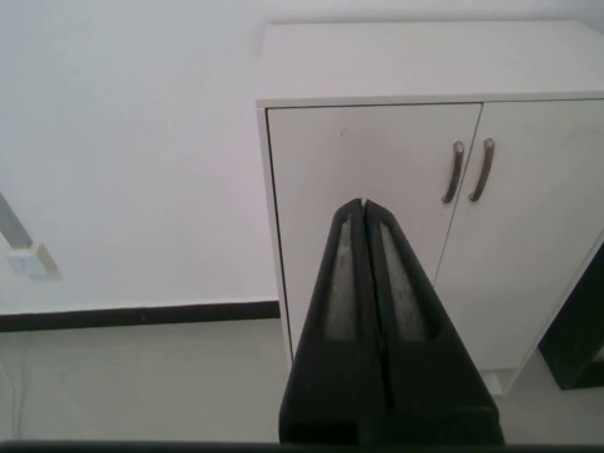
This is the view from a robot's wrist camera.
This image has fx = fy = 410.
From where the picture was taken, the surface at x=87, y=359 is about 1.05m away.
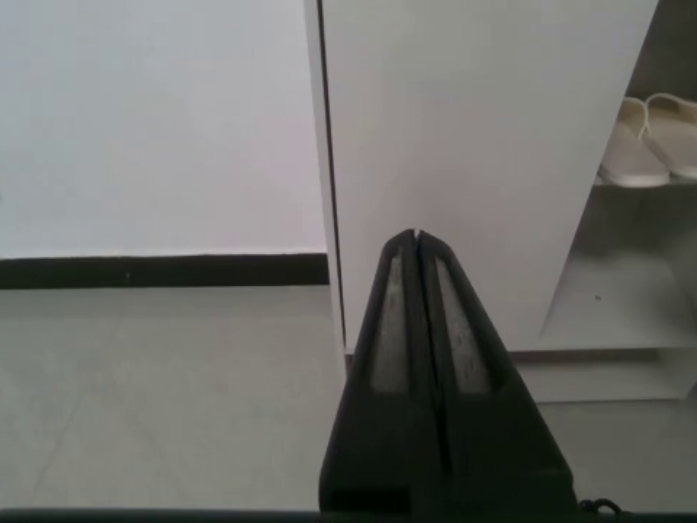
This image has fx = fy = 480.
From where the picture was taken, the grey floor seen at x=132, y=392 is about 0.72m away.
